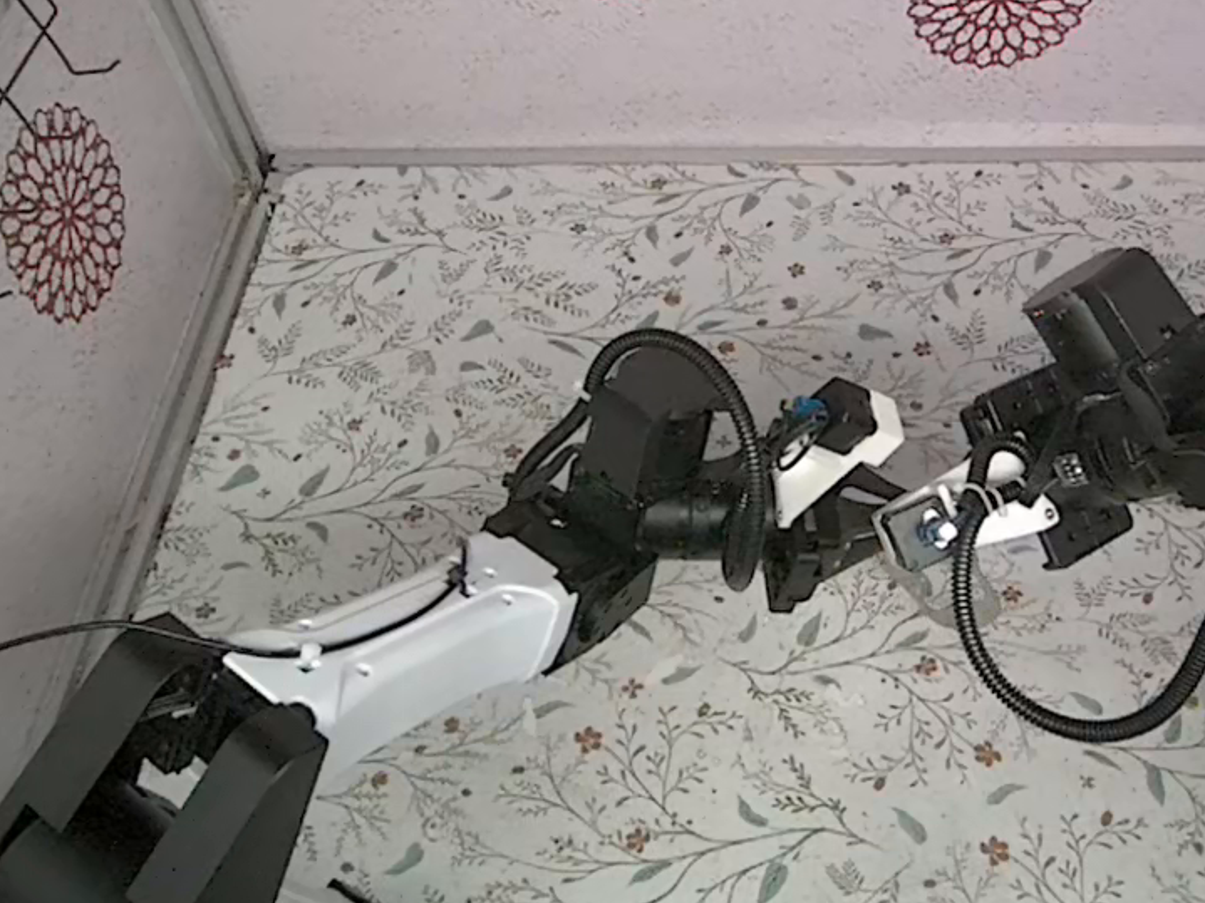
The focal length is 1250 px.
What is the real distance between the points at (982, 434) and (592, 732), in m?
0.40
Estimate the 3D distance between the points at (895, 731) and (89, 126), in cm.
79.2
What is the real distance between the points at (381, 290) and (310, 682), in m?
0.70
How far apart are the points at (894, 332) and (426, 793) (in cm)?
52.4
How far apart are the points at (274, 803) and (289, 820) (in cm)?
1.8
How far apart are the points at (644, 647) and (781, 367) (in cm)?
27.3
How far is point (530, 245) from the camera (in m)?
1.18
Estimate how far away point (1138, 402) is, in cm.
56.4
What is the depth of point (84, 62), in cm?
88.9
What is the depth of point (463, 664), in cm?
56.5
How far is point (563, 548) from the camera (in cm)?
64.6
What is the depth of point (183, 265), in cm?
117.5
